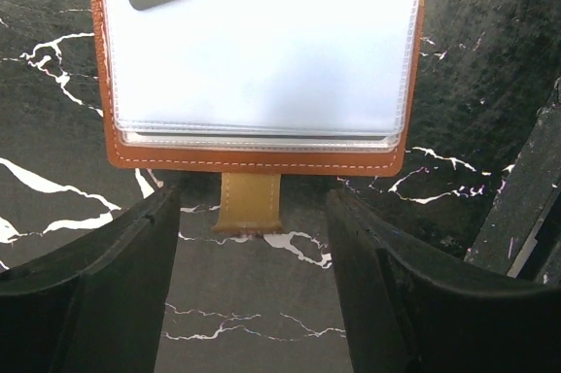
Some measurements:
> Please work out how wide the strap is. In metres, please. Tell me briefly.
Approximately 0.021 m.
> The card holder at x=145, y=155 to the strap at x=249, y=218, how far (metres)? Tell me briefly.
About 0.042 m apart.
